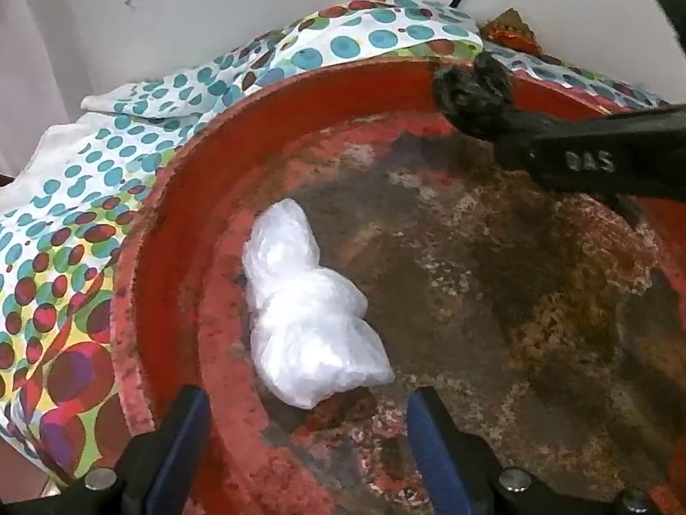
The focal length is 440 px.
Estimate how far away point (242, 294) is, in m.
0.19
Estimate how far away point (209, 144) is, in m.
0.21
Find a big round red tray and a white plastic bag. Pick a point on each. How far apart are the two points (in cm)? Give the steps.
Big round red tray: at (308, 512), depth ≈ 13.6 cm
White plastic bag: at (312, 342), depth ≈ 13.1 cm
Difference in the image plane ≈ 6.2 cm
Depth difference = 13.6 − 13.1 = 0.5 cm
Straight-line distance = √(difference in the image plane² + depth difference²) = √(6.2² + 0.5²) = 6.2 cm
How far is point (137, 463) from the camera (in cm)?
8.0
